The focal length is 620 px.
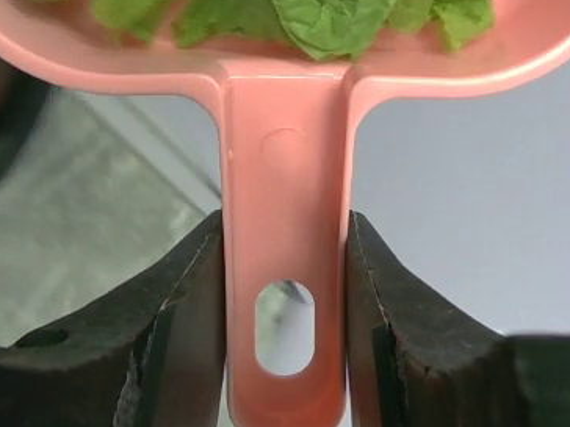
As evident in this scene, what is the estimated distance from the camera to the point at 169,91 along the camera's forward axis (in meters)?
0.115

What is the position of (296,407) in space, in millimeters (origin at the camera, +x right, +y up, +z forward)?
(3, -42, 141)

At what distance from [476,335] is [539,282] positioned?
424mm

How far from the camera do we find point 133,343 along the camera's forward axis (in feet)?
0.242

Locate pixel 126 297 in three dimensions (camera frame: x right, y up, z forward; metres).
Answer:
(-0.023, -0.012, 0.094)

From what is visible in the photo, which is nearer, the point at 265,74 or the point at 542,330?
the point at 265,74

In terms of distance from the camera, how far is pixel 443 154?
1.254 feet

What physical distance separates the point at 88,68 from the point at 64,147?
34.4 cm

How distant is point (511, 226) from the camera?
419 mm

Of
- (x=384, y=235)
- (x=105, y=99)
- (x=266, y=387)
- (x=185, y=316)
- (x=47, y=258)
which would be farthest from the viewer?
(x=384, y=235)

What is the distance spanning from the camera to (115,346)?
7.2 cm

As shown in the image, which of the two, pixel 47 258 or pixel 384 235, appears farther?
pixel 384 235

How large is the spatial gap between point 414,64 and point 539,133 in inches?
9.53

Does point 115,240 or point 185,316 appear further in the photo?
point 115,240

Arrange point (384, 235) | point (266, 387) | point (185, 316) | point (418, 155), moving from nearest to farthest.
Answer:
point (185, 316) < point (266, 387) < point (418, 155) < point (384, 235)

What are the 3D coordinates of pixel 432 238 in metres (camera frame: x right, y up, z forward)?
(0.113, -0.019, 0.472)

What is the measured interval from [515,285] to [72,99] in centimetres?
36.3

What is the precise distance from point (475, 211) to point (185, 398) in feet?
1.189

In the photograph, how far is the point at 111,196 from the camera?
1.548 ft

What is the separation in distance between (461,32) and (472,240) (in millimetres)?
343

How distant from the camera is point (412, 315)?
0.279ft

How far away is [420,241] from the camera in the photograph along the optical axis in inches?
19.05

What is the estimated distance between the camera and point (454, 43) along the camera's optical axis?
130 millimetres
